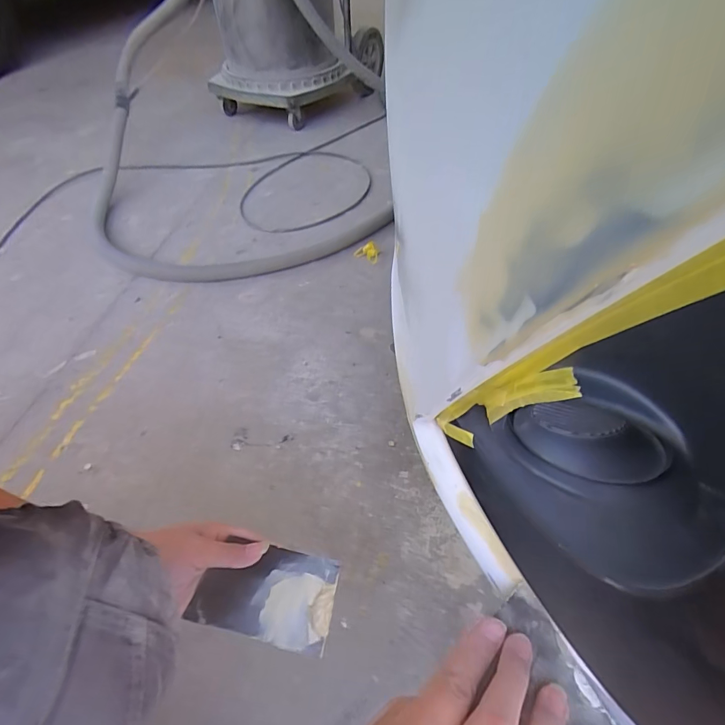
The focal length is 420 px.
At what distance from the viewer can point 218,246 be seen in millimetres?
936

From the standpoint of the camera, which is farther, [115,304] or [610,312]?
[115,304]

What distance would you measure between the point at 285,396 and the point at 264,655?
1.138ft

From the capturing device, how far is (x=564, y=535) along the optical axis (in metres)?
0.265

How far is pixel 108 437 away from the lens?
0.649m

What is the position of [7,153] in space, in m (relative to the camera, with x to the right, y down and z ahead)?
(-1.106, -0.653, 1.297)

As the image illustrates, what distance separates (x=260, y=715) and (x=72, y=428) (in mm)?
493

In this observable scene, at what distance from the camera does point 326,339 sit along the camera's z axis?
2.472 feet

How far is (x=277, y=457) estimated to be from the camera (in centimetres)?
61.7

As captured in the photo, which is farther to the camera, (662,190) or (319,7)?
(319,7)

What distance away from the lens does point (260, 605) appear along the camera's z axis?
14.34 inches

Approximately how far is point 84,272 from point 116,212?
21.0 cm

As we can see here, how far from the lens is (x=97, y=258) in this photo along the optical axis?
0.931 m

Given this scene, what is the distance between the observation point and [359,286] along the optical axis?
836 mm

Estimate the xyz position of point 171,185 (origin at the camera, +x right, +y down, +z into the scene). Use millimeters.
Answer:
(-498, -463, 1086)

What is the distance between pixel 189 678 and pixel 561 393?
502 millimetres

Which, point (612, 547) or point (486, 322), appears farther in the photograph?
point (612, 547)

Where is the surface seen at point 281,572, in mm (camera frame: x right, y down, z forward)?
(-72, 188, 372)

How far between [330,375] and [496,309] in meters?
0.531

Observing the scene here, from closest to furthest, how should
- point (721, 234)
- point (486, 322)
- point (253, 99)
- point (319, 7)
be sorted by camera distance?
point (721, 234)
point (486, 322)
point (319, 7)
point (253, 99)

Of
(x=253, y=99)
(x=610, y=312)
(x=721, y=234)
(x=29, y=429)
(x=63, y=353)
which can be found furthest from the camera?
(x=253, y=99)

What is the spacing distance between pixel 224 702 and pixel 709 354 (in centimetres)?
54.1

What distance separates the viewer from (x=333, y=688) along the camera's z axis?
1.457ft
